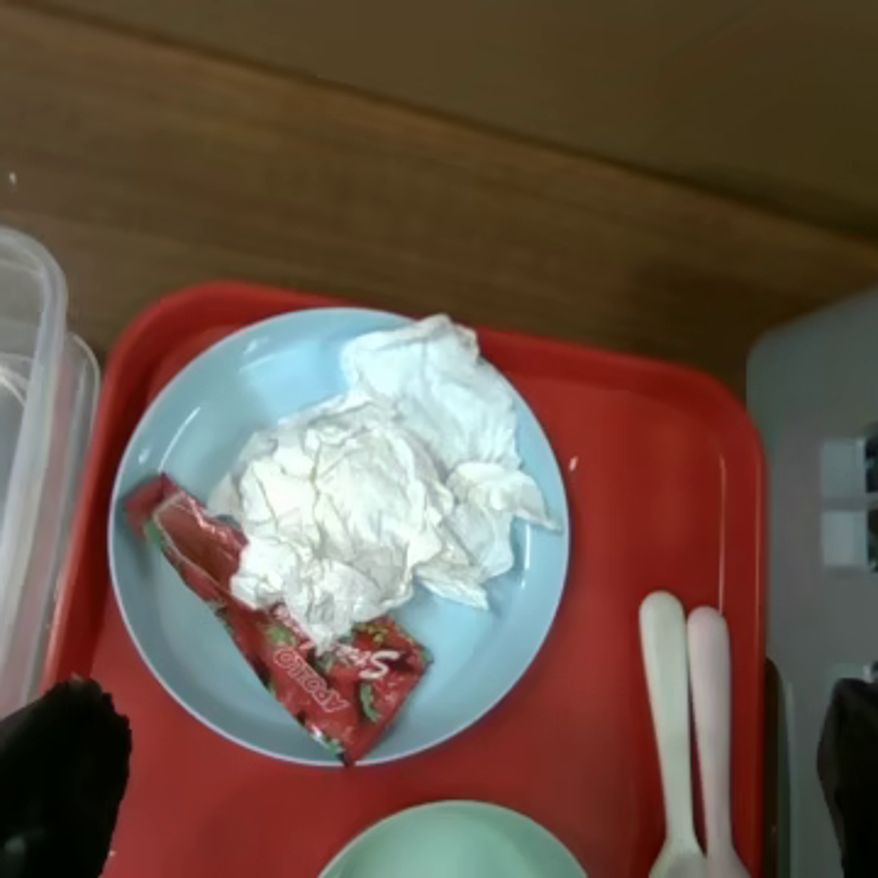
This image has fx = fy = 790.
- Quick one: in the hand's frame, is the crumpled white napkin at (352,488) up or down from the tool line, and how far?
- You'd move 96 millimetres down.
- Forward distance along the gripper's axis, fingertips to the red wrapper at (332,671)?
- Roughly 172 millimetres.
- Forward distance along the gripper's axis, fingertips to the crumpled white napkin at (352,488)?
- Roughly 225 millimetres.
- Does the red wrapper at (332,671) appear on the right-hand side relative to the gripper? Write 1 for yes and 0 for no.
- 0
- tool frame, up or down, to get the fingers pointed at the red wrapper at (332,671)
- Shift down.
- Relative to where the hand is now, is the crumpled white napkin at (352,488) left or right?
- Should be left.
